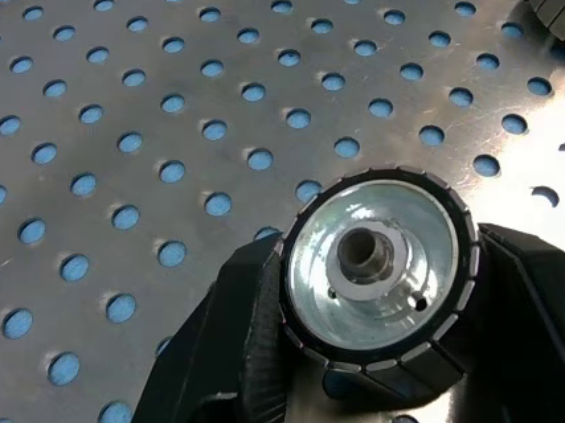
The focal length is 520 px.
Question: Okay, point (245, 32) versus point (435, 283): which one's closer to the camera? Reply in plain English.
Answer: Comparing how far point (245, 32) and point (435, 283) are from the camera, the nearer is point (435, 283).

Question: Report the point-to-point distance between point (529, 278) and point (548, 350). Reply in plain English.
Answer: The 3D distance between point (529, 278) and point (548, 350) comes to 12 millimetres.

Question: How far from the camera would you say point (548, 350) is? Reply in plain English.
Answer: The camera sees point (548, 350) at a depth of 68 millimetres.

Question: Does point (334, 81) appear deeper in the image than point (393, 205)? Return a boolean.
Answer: True

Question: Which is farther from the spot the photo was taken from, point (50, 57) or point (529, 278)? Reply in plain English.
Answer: As for point (50, 57) and point (529, 278), the farther away is point (50, 57).

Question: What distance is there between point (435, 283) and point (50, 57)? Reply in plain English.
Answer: Point (50, 57) lies at a distance from point (435, 283) of about 138 millimetres.

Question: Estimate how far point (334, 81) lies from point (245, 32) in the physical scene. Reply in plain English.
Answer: The direct distance between point (245, 32) and point (334, 81) works out to 35 millimetres.

